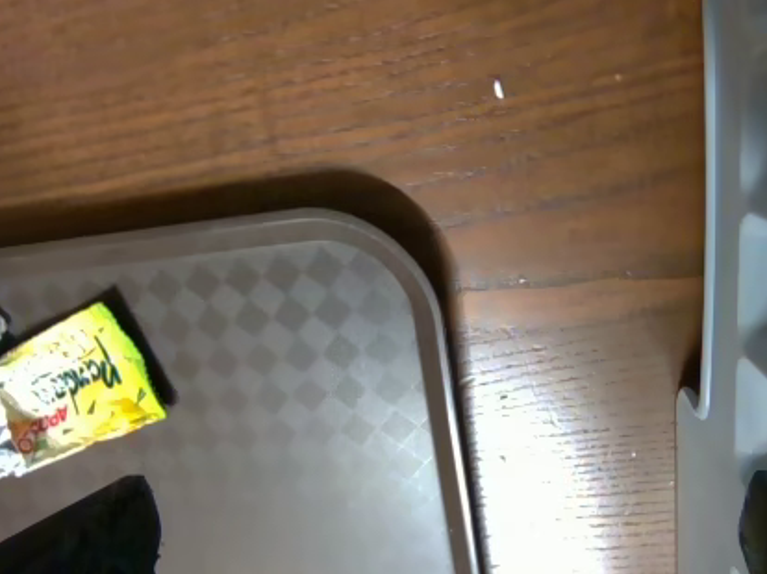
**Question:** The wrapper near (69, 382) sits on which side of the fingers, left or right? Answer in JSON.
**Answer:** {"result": "left"}

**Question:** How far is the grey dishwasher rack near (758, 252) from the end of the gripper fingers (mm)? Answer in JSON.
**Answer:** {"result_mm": 114}

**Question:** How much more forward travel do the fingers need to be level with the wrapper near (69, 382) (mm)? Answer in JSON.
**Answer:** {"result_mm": 150}

